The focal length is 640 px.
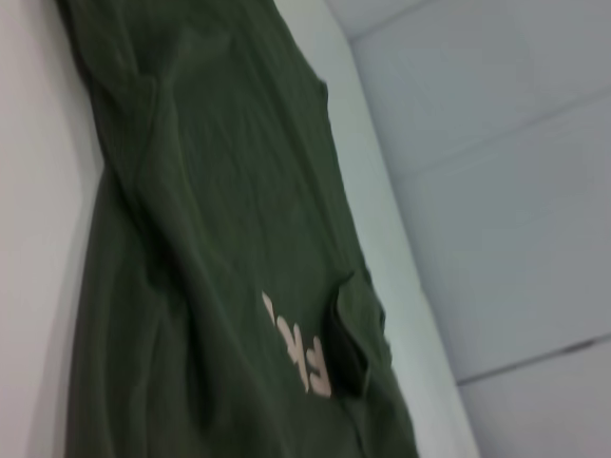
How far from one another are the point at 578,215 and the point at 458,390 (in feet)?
1.04

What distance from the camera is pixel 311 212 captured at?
0.58 metres

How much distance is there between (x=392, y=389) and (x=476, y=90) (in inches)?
28.77

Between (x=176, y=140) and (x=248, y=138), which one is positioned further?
(x=248, y=138)

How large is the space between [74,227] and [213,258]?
104mm

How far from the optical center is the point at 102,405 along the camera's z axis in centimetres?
22.7

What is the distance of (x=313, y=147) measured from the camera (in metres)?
0.68

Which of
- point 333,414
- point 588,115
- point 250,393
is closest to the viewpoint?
point 250,393

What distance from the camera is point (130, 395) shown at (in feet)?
0.79

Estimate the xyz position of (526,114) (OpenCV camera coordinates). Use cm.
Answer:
(36.0, -18.7, 105.9)

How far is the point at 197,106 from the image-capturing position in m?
0.44

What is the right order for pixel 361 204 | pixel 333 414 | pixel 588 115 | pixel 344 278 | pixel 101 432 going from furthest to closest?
pixel 588 115 > pixel 361 204 > pixel 344 278 > pixel 333 414 > pixel 101 432

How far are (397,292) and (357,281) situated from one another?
0.26m

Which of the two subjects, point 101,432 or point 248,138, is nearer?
point 101,432

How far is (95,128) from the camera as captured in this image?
1.029ft

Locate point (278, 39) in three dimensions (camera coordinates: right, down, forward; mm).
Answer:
(-30, -205, 701)

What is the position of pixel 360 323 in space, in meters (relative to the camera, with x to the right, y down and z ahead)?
(0.046, 0.080, 0.539)

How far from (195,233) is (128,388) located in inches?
3.59

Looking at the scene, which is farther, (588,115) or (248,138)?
(588,115)

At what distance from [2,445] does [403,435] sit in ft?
1.18

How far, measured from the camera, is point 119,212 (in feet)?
0.94

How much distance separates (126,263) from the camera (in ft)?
0.90

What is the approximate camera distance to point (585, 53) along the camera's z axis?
41.45 inches
